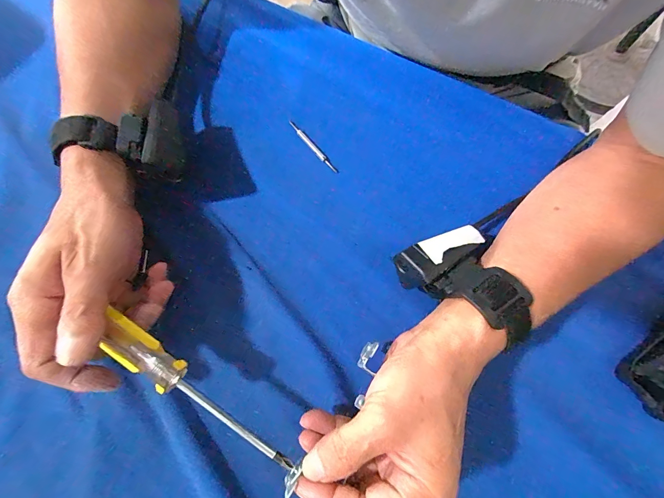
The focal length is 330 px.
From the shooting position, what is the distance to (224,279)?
0.919ft

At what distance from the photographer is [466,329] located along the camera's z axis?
0.22 meters

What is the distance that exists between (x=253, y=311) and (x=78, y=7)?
10.97 inches

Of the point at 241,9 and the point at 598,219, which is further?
the point at 241,9

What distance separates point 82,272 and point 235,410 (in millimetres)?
142

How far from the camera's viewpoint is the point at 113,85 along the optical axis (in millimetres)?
279

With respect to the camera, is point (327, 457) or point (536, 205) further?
point (536, 205)

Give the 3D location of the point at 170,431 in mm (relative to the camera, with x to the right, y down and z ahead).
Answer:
(-121, 138, 251)

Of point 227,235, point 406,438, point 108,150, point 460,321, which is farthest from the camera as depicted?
point 227,235

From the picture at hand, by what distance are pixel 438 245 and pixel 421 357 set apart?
0.293 feet

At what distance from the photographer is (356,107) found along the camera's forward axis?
0.39 meters

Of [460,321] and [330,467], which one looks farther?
[460,321]

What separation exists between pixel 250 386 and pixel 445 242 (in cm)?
18.9

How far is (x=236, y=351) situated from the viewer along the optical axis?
0.27 metres

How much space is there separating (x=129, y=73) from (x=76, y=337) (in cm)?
22.8

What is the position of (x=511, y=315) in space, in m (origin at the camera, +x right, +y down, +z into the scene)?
(0.117, 0.043, 0.218)

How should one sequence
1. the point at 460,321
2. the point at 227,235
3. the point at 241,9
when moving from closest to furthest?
the point at 460,321, the point at 227,235, the point at 241,9

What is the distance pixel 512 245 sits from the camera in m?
0.26

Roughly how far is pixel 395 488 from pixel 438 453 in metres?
0.03

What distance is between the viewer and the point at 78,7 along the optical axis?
0.26m

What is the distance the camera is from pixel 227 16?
1.147 feet

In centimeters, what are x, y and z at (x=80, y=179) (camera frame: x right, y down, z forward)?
(-17.8, -4.9, 23.6)

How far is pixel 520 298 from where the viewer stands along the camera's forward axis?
21.9 cm
